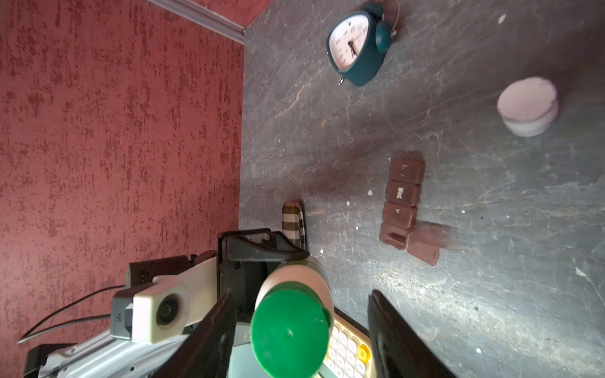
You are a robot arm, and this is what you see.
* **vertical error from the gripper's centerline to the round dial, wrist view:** Up by 130 millimeters
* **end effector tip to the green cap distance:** 13 millimeters
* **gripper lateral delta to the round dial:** Right by 82 millimeters
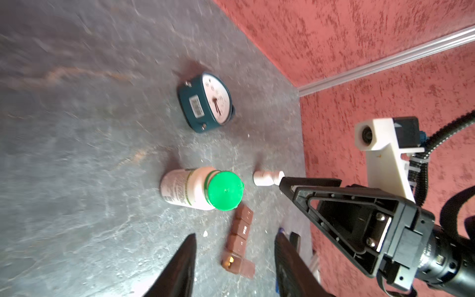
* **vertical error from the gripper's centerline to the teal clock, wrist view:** Up by 42 millimeters
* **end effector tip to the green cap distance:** 90 millimeters
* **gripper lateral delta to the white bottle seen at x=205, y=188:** Left by 32 millimeters
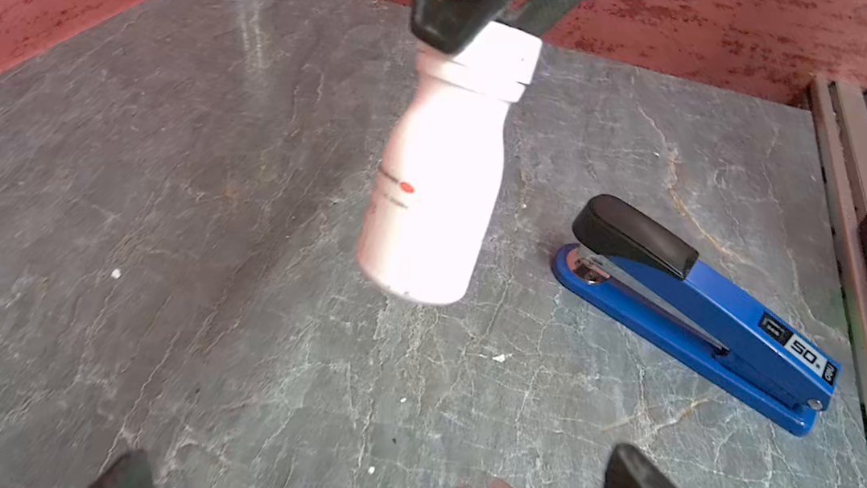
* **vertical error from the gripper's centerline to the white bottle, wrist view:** Up by 26 millimeters
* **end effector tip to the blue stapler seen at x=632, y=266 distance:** 270 millimeters
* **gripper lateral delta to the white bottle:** Right by 19 millimeters
